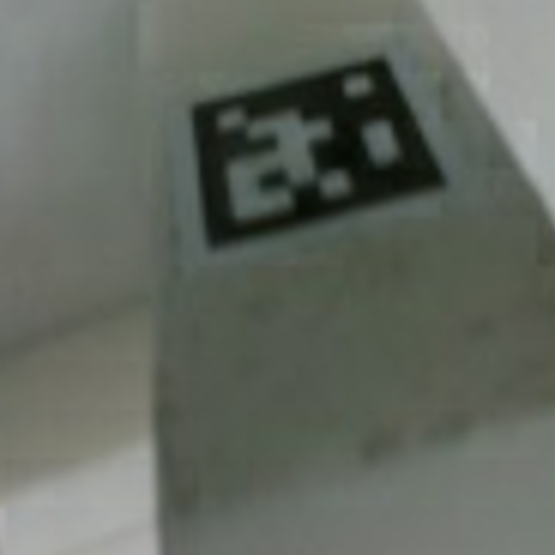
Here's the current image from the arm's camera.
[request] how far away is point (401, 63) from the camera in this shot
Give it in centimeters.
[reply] 9.7 cm
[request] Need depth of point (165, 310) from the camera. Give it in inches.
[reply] 2.9 in
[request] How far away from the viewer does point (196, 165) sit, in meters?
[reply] 0.090 m
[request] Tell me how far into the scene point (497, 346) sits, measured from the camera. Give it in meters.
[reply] 0.066 m
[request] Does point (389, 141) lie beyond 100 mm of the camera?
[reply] no
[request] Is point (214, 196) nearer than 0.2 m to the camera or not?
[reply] yes
